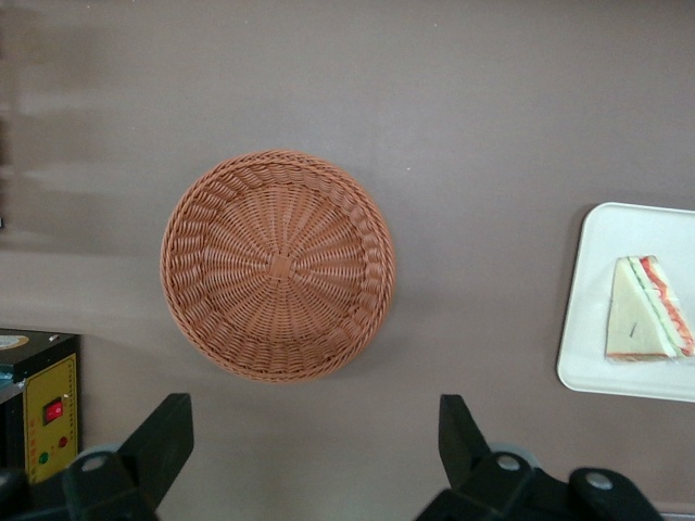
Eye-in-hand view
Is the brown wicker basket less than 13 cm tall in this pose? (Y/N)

Y

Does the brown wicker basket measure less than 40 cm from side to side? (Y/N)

Y

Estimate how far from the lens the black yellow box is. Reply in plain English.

I'd say 52.9 cm.

